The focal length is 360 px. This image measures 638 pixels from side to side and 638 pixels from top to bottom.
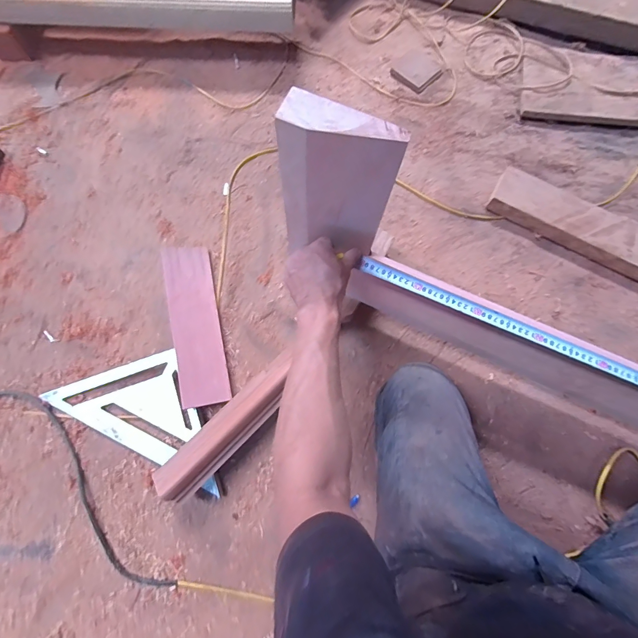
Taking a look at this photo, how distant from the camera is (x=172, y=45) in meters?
1.002

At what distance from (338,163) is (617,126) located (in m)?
0.923

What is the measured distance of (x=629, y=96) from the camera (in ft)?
2.962

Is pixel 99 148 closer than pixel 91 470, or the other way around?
pixel 91 470

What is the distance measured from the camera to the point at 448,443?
529 millimetres

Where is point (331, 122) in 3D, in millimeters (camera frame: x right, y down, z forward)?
(12, -197, 360)

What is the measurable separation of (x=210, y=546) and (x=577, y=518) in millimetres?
689

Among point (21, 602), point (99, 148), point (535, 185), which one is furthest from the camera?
point (99, 148)

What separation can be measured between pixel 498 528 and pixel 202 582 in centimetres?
52.9

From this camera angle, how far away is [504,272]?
31.65 inches

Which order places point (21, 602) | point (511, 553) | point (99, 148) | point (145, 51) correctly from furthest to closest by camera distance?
point (145, 51), point (99, 148), point (21, 602), point (511, 553)

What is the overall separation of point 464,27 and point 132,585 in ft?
5.020

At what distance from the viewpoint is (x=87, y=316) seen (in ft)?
2.542

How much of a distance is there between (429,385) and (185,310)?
0.498 metres

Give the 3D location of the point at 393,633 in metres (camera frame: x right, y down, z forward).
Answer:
(0.043, 0.181, 0.206)

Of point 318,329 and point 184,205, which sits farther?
point 184,205

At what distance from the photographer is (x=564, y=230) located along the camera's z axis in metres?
0.783

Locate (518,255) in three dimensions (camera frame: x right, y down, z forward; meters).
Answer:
(0.452, -0.143, 0.811)

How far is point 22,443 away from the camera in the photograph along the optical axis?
0.713 m

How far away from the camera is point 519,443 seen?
704mm

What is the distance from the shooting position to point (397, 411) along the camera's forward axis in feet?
1.884

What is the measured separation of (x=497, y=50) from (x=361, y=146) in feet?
2.999

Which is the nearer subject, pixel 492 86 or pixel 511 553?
pixel 511 553
